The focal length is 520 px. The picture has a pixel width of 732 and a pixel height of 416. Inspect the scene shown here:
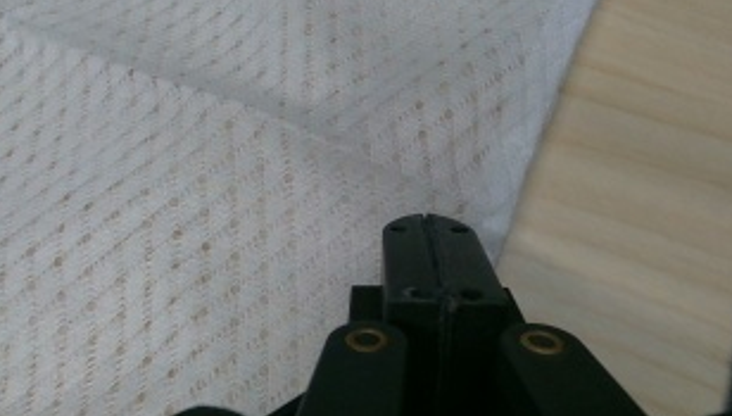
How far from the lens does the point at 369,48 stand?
0.173m

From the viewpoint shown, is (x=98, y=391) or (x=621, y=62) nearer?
(x=98, y=391)

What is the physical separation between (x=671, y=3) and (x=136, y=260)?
0.610 ft

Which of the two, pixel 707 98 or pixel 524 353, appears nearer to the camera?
pixel 524 353

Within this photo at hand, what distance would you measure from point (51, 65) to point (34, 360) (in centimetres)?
9.9

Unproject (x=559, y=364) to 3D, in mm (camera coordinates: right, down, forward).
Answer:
(24, 20, 64)

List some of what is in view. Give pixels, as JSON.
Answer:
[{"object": "mesh", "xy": [165, 172]}]

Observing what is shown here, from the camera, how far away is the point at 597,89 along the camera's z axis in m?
0.158

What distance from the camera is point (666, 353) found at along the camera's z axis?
130 mm

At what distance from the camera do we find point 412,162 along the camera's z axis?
155 mm

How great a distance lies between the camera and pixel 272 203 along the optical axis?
152mm

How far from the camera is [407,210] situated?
5.83 inches

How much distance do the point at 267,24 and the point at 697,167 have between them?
14.3 cm

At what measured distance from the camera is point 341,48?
17.4cm

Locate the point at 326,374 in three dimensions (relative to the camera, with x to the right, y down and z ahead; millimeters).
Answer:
(-5, 20, 63)

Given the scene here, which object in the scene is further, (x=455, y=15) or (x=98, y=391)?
(x=455, y=15)

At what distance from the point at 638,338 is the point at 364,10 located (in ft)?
0.436

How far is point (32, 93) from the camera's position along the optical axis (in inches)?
6.81
